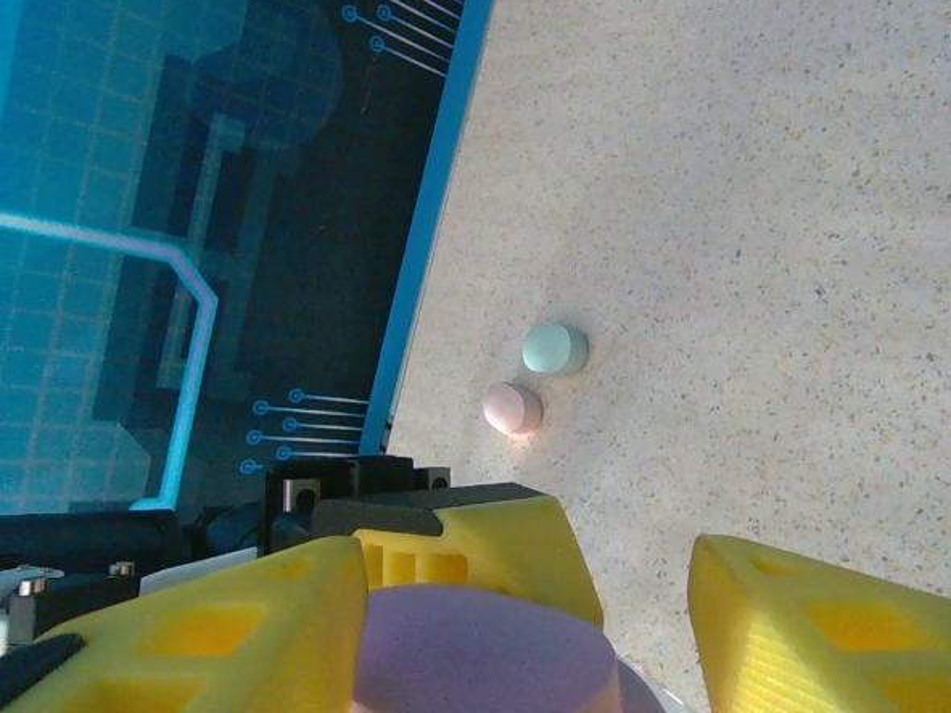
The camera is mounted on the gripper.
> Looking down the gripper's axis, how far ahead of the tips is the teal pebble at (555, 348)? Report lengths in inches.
About 15.3 inches.
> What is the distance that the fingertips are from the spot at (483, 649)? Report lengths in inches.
About 0.6 inches.
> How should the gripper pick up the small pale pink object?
Grasp it gently by its sides
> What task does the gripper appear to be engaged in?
Handling small rounded objects on a surface
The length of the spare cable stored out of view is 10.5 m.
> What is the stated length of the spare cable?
10.5 m
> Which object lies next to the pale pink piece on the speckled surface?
A pale teal rounded piece lies next to the pale pink piece.
